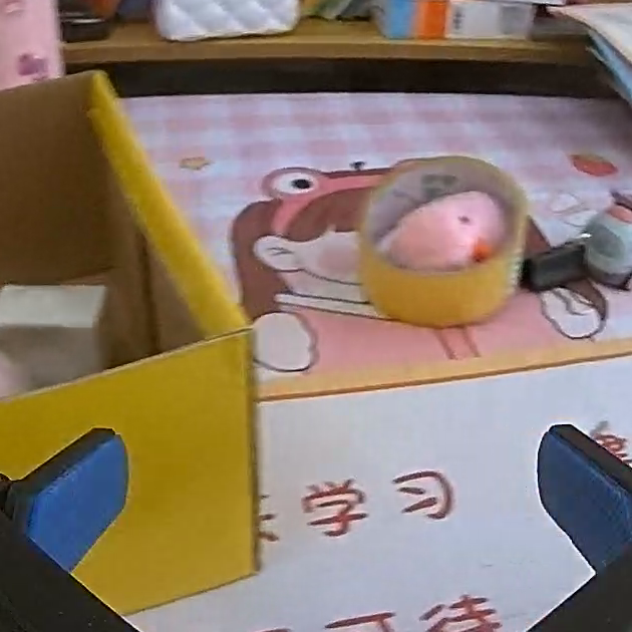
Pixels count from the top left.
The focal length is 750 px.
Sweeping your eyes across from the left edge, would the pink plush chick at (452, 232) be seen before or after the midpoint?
after
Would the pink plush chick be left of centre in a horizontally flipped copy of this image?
yes
